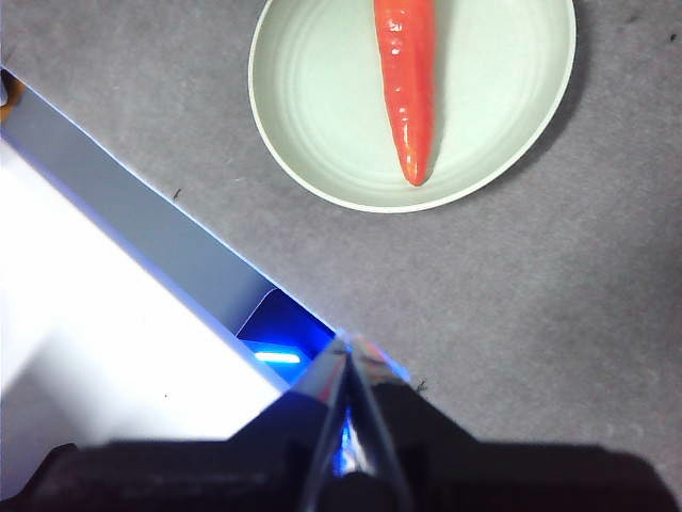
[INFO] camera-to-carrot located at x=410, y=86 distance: 29 centimeters
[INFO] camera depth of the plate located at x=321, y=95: 33 centimeters
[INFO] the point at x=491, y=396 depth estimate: 27 centimeters
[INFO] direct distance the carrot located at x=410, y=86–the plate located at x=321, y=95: 7 centimeters
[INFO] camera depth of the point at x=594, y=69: 28 centimeters
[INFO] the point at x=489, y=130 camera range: 29 centimeters
